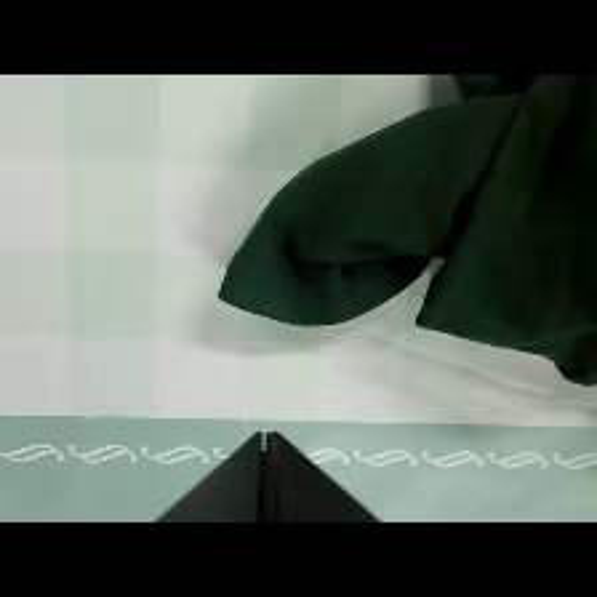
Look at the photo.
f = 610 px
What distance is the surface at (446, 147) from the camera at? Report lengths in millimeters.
About 272 millimeters.

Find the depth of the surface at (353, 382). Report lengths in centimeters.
Its depth is about 31.7 centimeters.

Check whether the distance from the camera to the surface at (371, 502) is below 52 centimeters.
yep

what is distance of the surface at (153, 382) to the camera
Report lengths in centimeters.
It's about 30.6 centimeters away.

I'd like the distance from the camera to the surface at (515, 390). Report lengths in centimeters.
About 32.7 centimeters from the camera.

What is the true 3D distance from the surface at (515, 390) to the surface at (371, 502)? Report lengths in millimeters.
I get 98 millimeters.

